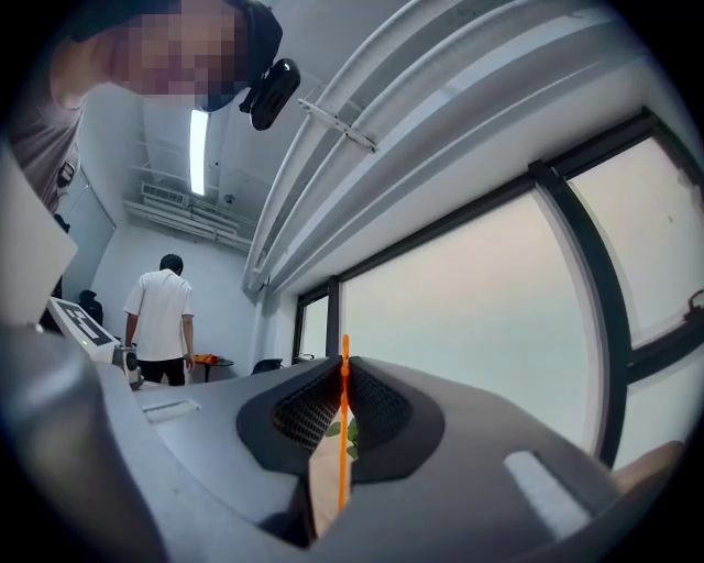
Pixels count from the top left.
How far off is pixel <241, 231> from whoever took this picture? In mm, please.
2535
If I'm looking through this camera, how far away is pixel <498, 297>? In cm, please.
56.5
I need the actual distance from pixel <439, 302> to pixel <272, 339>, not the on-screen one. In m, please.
2.019
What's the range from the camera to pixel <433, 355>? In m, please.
0.733
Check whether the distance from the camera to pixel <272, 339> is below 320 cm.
yes
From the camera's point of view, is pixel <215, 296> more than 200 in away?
no
